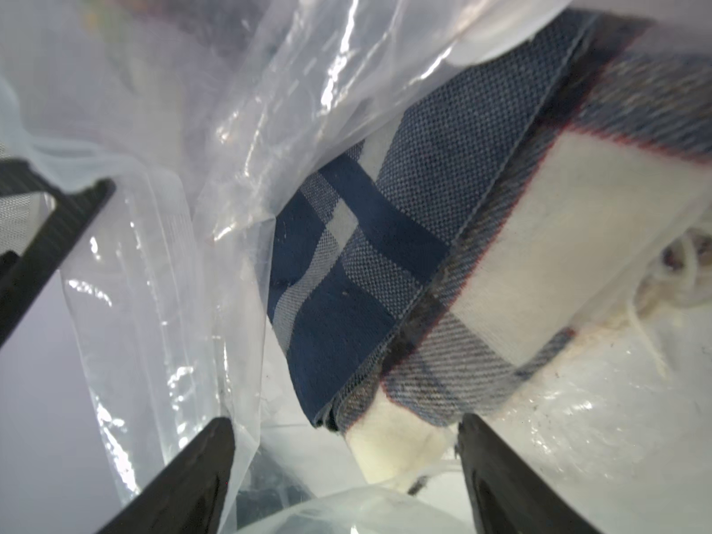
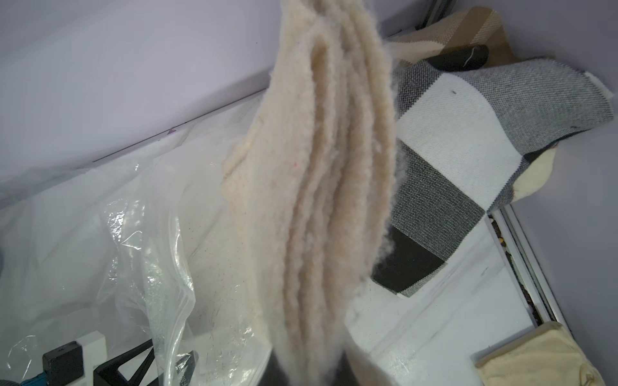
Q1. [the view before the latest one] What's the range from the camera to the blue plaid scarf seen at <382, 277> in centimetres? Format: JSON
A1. {"value_cm": 15.9}

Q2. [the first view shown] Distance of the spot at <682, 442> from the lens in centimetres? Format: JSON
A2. {"value_cm": 15.8}

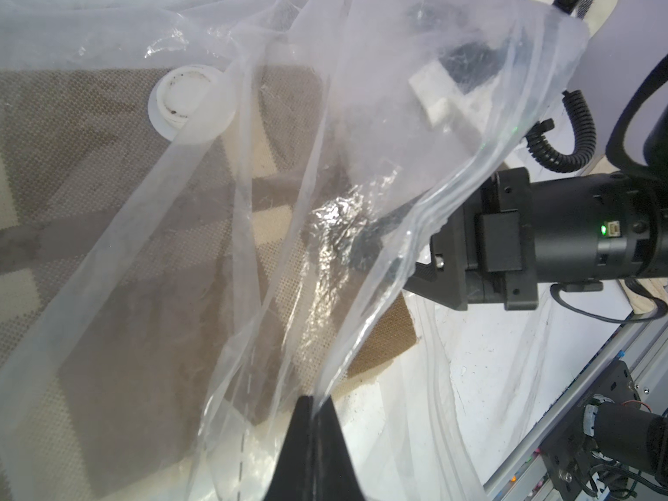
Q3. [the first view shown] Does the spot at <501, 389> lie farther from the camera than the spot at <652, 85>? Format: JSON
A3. {"value": true}

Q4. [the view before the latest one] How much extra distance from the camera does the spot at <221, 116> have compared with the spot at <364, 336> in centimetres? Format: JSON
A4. {"value_cm": 6.7}

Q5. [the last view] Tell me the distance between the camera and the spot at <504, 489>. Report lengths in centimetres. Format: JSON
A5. {"value_cm": 34.2}

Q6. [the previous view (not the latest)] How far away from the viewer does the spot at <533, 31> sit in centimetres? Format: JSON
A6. {"value_cm": 25.9}

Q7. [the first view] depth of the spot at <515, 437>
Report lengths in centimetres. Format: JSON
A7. {"value_cm": 21.4}

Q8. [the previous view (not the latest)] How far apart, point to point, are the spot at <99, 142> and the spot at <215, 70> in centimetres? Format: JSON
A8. {"value_cm": 26.5}

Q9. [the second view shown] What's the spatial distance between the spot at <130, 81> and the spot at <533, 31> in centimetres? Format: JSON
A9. {"value_cm": 54.1}

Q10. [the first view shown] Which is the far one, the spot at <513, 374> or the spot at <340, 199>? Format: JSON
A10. {"value": "spot at <340, 199>"}

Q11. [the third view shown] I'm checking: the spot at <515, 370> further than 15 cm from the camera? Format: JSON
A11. {"value": true}

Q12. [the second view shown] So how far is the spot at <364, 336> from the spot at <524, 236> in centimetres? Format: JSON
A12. {"value_cm": 30.1}

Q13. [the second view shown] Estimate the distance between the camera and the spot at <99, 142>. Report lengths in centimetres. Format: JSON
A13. {"value_cm": 40.9}

